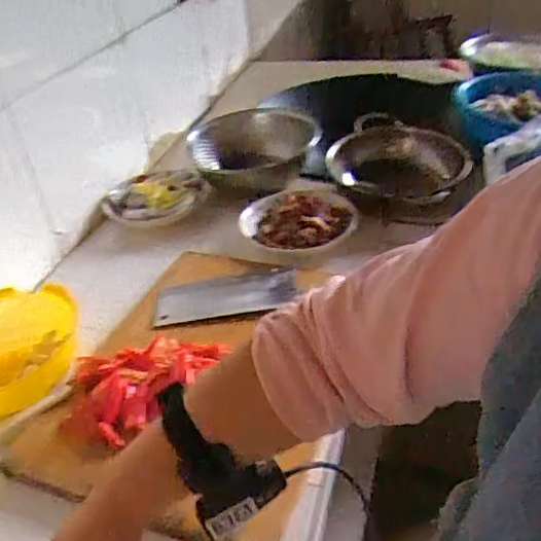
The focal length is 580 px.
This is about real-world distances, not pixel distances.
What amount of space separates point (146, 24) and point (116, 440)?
88.3 centimetres

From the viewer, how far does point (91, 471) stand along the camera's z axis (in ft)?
1.901

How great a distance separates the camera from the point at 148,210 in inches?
37.81

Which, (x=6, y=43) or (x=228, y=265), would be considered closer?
(x=228, y=265)

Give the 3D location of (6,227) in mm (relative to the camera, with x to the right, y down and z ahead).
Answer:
(-447, -72, 984)

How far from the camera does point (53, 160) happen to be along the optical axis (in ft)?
3.332

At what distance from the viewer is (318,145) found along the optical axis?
1009mm

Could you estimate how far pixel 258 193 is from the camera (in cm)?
104.7

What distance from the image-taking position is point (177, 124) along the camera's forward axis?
1799 millimetres

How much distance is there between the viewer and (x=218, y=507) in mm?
418

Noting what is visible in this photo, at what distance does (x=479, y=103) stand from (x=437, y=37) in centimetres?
146.7

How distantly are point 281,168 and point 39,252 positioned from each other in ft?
1.518

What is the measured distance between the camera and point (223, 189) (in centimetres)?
101.6

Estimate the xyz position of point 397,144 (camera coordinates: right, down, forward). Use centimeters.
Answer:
(22.1, -21.9, 100.7)

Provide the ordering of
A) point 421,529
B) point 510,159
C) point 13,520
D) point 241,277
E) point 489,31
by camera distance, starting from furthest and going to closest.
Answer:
point 489,31
point 421,529
point 510,159
point 241,277
point 13,520

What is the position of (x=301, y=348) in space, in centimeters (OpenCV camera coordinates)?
(2.1, 5.2, 38.7)

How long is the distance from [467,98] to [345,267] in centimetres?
45.5

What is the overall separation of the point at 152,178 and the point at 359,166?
1.192ft

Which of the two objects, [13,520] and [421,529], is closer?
[13,520]

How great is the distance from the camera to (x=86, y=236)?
37.03 inches

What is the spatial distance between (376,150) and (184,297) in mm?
454

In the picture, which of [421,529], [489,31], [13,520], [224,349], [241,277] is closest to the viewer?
[13,520]

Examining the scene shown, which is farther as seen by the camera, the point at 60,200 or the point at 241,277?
the point at 60,200
